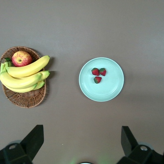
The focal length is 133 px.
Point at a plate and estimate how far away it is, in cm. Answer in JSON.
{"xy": [112, 87], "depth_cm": 61.1}
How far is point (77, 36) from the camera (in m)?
0.580
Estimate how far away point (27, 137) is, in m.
0.120
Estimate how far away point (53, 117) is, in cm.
65.9
